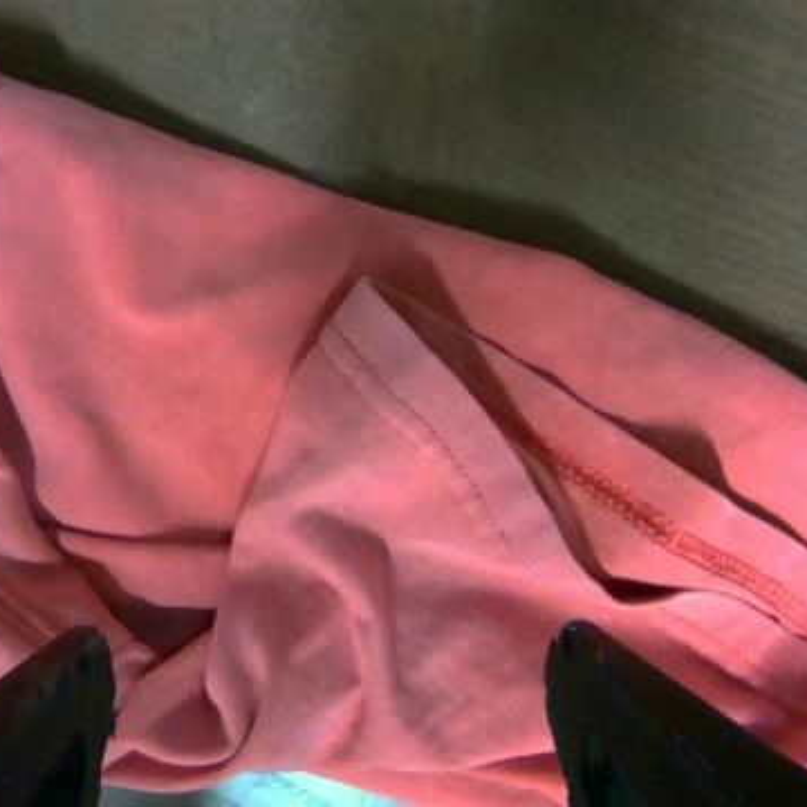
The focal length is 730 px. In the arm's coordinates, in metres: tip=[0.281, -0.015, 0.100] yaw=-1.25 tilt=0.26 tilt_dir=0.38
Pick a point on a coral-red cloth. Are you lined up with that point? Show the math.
Coral-red cloth: pixel (258, 424)
Where the gripper would land: (333, 478)
Error right in the picture ≈ -0.018 m
Error up in the picture ≈ 0.011 m
Picture right, in the arm's axes = (cos(yaw), sin(yaw)) = (cos(-1.25), sin(-1.25)) = (0.315, -0.949)
Picture up, in the arm's axes = (-sin(yaw), cos(yaw)) = (0.949, 0.315)
Move = error right × picture right + error up × picture up = -0.018 × (0.315, -0.949) + 0.011 × (0.949, 0.315) = (0.005, 0.021) m
Goal = tip + move = (0.281, -0.015) + (0.005, 0.021) = (0.286, 0.006) m
Distance to move = √(0.005² + 0.021²) = 0.022 m
Lined up (within 0.02 m)? 0.022 ≥ 0.02, so no
